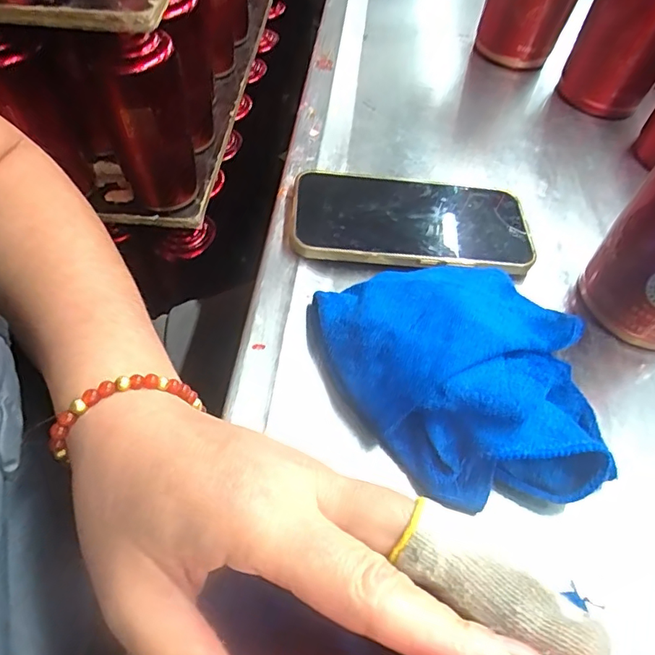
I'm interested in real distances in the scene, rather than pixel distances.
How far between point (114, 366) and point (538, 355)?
19.8 cm

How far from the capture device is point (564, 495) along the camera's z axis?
0.229 metres

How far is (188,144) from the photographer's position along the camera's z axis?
1.784ft

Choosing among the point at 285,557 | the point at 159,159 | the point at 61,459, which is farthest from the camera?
the point at 159,159

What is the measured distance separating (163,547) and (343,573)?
0.055 meters

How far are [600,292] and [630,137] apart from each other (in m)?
0.211

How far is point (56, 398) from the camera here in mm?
201

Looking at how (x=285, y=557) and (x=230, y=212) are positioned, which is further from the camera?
(x=230, y=212)

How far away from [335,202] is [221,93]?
464mm

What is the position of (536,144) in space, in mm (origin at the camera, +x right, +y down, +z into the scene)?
(170, -149, 404)

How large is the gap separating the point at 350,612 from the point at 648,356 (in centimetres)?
25.7

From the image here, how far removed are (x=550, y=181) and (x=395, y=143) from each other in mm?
123

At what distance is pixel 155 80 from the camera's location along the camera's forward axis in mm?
457

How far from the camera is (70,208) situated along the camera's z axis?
283mm

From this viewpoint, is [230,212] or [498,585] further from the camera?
[230,212]

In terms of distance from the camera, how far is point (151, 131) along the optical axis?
474 mm

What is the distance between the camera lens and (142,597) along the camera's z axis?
0.145 metres

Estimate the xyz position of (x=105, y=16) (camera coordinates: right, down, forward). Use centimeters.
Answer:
(-17.0, -23.8, 37.8)

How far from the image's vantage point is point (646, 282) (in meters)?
0.261

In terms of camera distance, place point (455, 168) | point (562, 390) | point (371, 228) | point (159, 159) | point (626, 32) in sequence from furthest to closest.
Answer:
1. point (159, 159)
2. point (626, 32)
3. point (455, 168)
4. point (371, 228)
5. point (562, 390)

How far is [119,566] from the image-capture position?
0.148 m

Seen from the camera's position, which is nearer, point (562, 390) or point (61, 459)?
point (61, 459)

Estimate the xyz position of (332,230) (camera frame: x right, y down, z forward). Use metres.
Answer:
(0.003, -0.062, 0.315)
